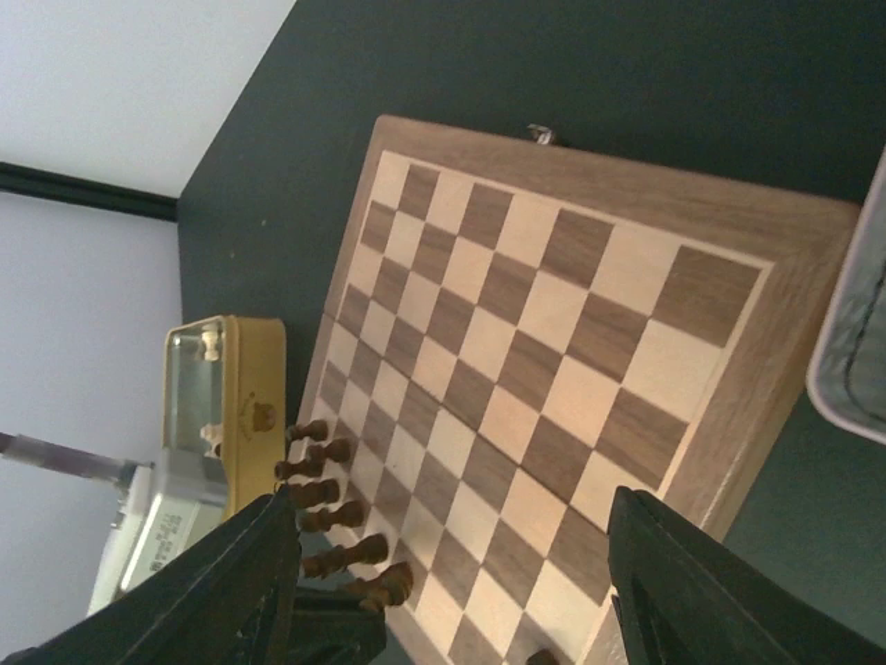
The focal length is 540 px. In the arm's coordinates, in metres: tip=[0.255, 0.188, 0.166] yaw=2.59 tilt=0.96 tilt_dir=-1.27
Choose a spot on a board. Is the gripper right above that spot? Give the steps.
Board: pixel (558, 326)
Spot straight below the gripper: (737, 460)
Error right in the picture: about -0.072 m
Error up in the picture: about 0.054 m
Picture right, in the arm's axes = (cos(yaw), sin(yaw)) = (cos(2.59), sin(2.59)) = (-0.852, 0.524)
Picture up, in the arm's axes = (-sin(yaw), cos(yaw)) = (-0.524, -0.852)
Move = error right * picture right + error up * picture up = -0.072 * (-0.852, 0.524) + 0.054 * (-0.524, -0.852) = (0.033, -0.084) m
New position = tip + move = (0.255, 0.188) + (0.033, -0.084) = (0.288, 0.104) m
Distance to move = sqrt(0.033^2 + (-0.084)^2) = 0.090 m
Lined up (within 0.02 m)? 0.090 >= 0.02, so no
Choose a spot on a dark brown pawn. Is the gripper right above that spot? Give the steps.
Dark brown pawn: pixel (370, 550)
Spot straight below the gripper: (737, 460)
Error right in the picture: about -0.205 m
Error up in the picture: about -0.069 m
Picture right, in the arm's axes = (cos(yaw), sin(yaw)) = (cos(2.59), sin(2.59)) = (-0.852, 0.524)
Picture up, in the arm's axes = (-sin(yaw), cos(yaw)) = (-0.524, -0.852)
Move = error right * picture right + error up * picture up = -0.205 * (-0.852, 0.524) + (-0.069) * (-0.524, -0.852) = (0.211, -0.049) m
New position = tip + move = (0.255, 0.188) + (0.211, -0.049) = (0.466, 0.139) m
Distance to move = sqrt(0.211^2 + (-0.049)^2) = 0.217 m
Lined up (within 0.02 m)? 0.217 >= 0.02, so no
